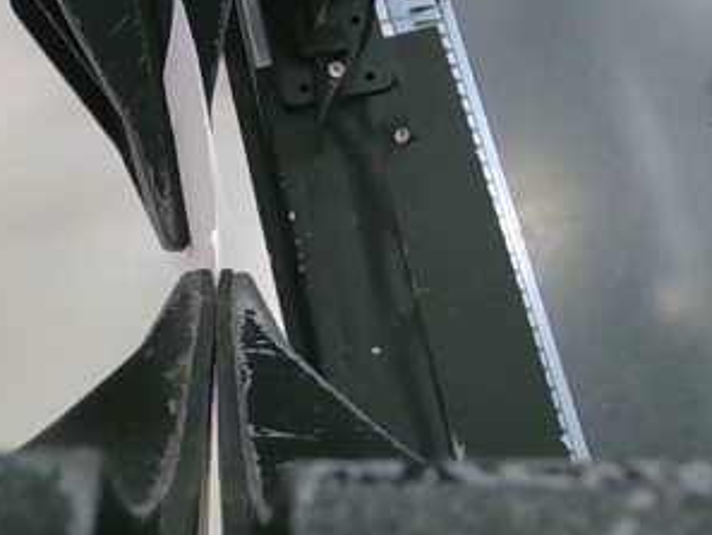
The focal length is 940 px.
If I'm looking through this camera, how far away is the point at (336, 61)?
About 56.4 cm
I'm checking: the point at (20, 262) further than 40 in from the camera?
No
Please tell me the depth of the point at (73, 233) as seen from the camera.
About 53.3 cm
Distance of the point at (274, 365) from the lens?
About 10.5 cm
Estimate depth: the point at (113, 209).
About 54.0 cm
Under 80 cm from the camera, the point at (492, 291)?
Yes
